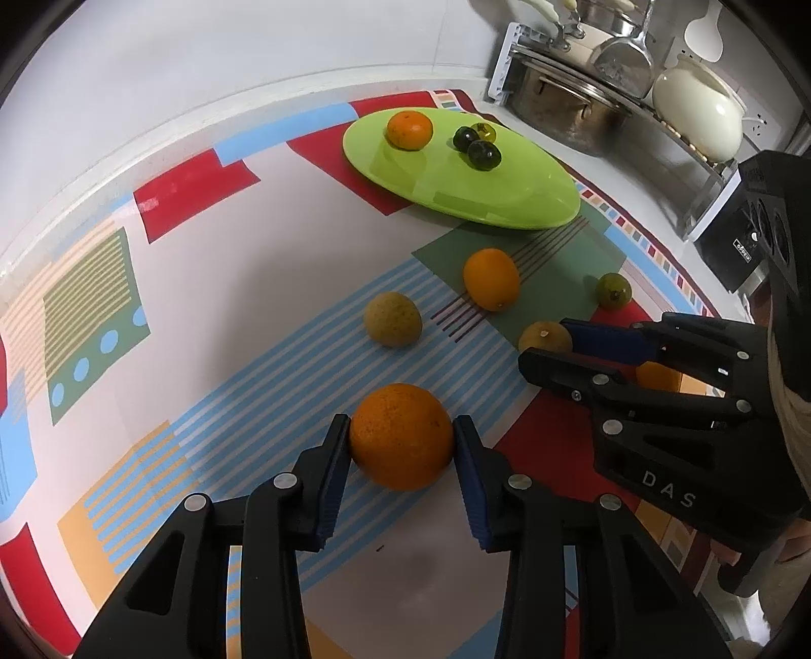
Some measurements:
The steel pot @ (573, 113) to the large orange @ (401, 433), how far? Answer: It comes to 48.5 cm.
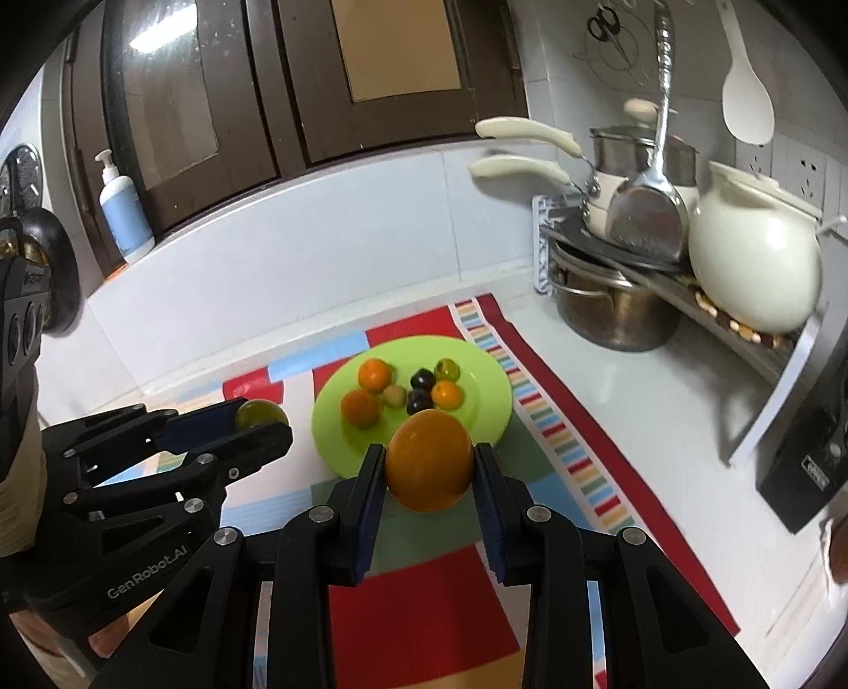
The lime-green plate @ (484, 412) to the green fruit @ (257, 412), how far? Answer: It comes to 23.3 cm.
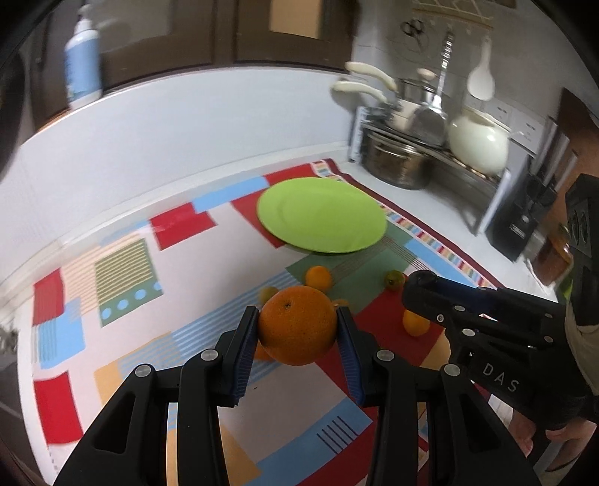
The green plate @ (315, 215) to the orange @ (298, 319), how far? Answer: It comes to 31.2 cm.
